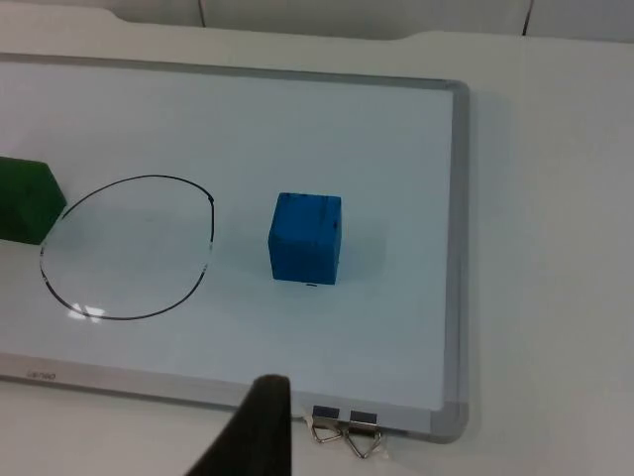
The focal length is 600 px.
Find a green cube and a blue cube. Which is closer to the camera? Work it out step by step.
Green cube: at (27, 201), depth ≈ 48.9 cm
Blue cube: at (305, 239), depth ≈ 43.5 cm
Compare the depths: 43.5 < 48.9
Closer: blue cube
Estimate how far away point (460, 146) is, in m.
0.573
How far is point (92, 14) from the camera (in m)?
0.772
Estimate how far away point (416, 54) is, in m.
0.687
